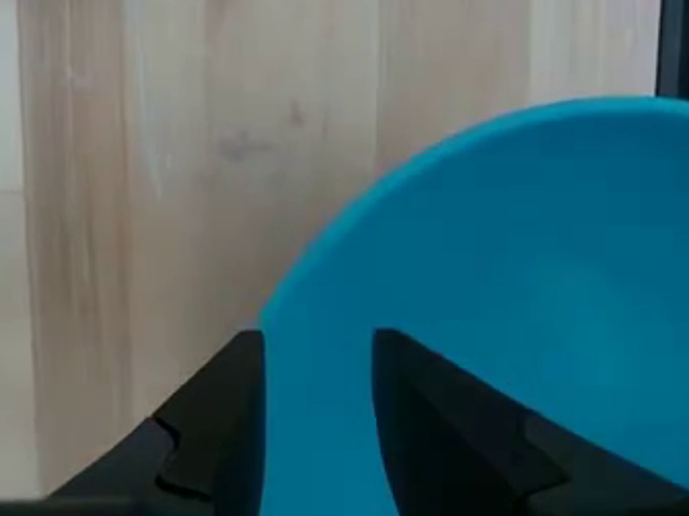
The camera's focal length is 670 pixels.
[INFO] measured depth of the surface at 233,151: 17.1 cm.
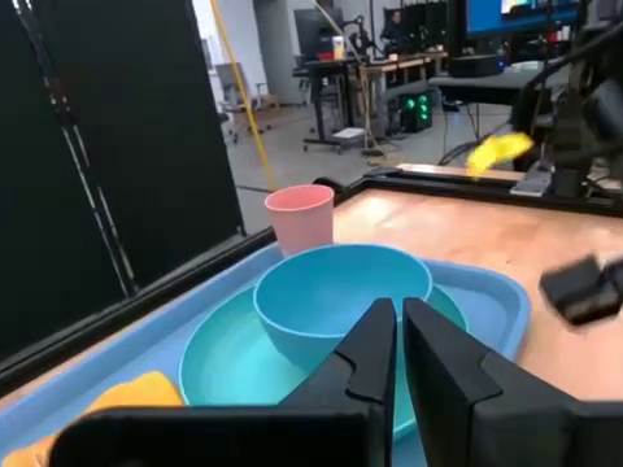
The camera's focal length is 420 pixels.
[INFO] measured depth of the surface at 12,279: 203.6 cm.
